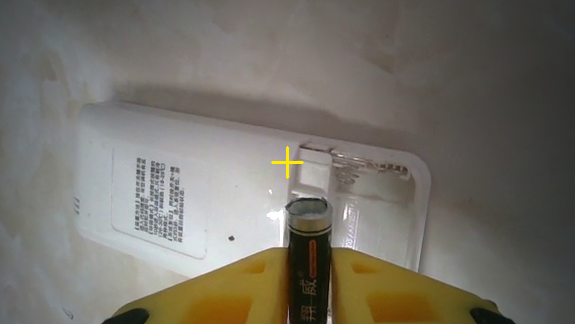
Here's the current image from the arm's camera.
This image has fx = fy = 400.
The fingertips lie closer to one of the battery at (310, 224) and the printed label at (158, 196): the battery.
